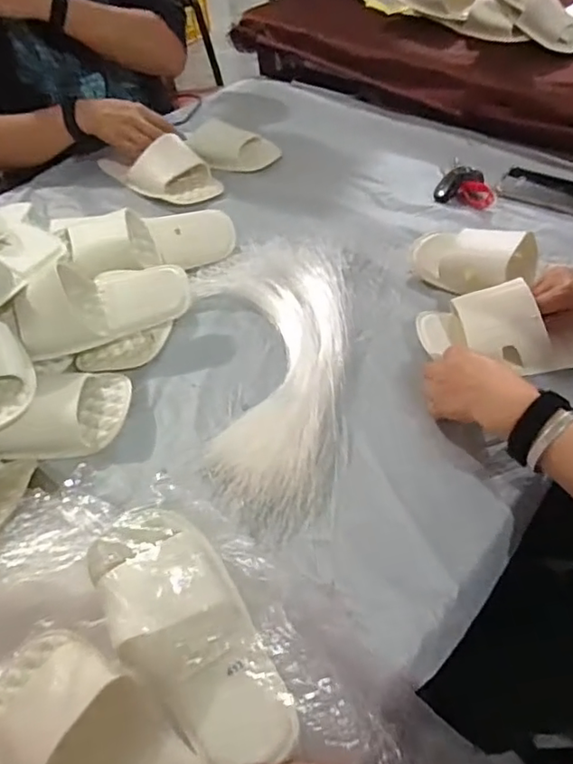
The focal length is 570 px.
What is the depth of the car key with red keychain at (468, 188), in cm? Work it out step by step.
Edge pixels: (433, 192), (494, 192)
Real size ≈ 9.5 cm
Apparent size = 494 − 433 = 61 px
Depth = focal length × real size / apparent size = 570 × 9.5 / 61 = 88.8 cm
